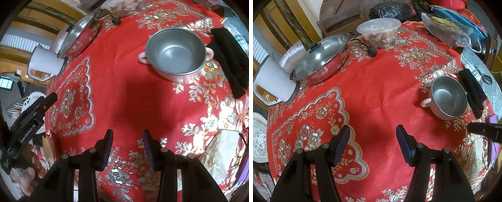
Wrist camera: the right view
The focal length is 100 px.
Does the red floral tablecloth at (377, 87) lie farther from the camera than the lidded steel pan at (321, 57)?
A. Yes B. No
B. No
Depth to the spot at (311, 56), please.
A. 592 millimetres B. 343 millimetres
B. 343 millimetres
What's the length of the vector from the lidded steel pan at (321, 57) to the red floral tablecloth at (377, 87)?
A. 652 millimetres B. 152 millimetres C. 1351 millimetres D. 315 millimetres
D. 315 millimetres
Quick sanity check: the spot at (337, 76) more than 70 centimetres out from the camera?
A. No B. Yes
A. No
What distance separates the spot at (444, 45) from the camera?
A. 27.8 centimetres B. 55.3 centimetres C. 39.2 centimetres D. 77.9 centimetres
A. 27.8 centimetres
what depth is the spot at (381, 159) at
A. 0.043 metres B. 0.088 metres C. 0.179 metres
C. 0.179 metres
